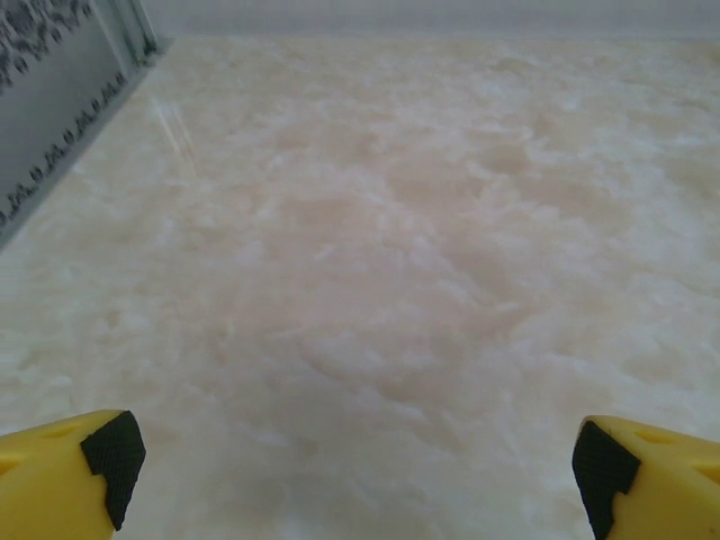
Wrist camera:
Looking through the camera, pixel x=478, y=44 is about 45.1cm away.
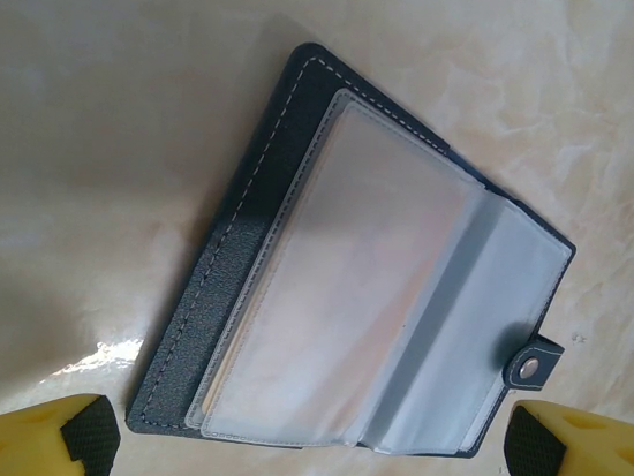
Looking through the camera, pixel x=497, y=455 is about 22.5cm away.
